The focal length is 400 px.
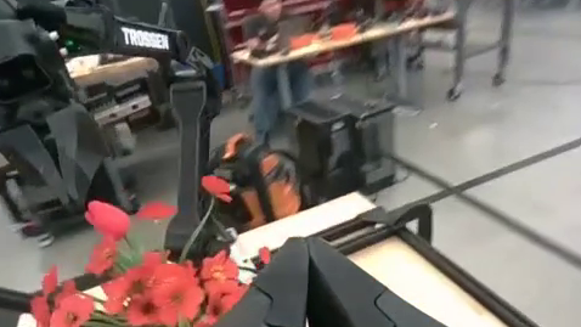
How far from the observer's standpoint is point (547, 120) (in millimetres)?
2963

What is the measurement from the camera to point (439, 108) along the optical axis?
3.480 metres

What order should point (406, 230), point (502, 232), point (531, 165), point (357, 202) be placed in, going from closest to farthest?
point (406, 230) < point (357, 202) < point (502, 232) < point (531, 165)

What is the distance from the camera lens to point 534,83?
3.633 meters

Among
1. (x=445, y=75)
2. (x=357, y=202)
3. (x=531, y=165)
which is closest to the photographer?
(x=357, y=202)

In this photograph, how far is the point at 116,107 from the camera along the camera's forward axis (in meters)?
0.325

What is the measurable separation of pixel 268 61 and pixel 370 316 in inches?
116.83

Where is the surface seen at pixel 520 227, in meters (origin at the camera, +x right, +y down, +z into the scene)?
(1.138, 0.321, 1.977)

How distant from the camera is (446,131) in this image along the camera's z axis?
10.024 ft

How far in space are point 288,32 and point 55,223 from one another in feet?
7.402

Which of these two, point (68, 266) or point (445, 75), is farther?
point (445, 75)

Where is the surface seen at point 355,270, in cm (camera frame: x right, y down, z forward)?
(1.3, 2.2, 8.1)

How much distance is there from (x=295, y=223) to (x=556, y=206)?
6.119 feet

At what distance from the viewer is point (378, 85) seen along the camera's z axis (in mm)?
3947

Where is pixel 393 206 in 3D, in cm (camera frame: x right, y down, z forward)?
(59.3, 25.0, 230.4)

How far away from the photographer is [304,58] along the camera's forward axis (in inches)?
124.47

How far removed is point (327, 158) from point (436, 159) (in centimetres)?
86.0

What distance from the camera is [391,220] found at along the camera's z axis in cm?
76.0

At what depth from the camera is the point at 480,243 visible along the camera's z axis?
75.44 inches

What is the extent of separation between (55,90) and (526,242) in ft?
6.844

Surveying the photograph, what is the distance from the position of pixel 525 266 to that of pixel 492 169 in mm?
887

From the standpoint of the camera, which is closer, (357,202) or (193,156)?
(193,156)

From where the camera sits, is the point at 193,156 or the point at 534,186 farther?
the point at 534,186
